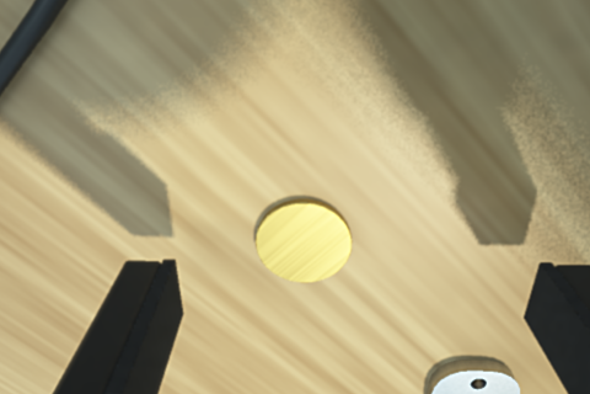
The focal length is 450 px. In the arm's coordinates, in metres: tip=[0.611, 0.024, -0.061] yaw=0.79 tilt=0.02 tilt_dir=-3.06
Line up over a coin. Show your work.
Coin: pixel (304, 240)
Spot straight below the gripper: (348, 245)
Error right in the image: about -0.010 m
Error up in the image: about 0.001 m
Image right, in the arm's axes = (cos(yaw), sin(yaw)) = (cos(0.79), sin(0.79)) = (0.704, 0.710)
Image up, in the arm's axes = (-sin(yaw), cos(yaw)) = (-0.710, 0.704)
Move = error right * image right + error up * image up = -0.010 * (0.704, 0.710) + 0.001 * (-0.710, 0.704) = (-0.008, -0.006) m
New position = tip + move = (0.611, 0.024) + (-0.008, -0.006) = (0.603, 0.018) m
Length of the move = sqrt((-0.008)^2 + (-0.006)^2) = 0.010 m
Lined up before the move (within 0.02 m)? 0.010 < 0.02, so yes
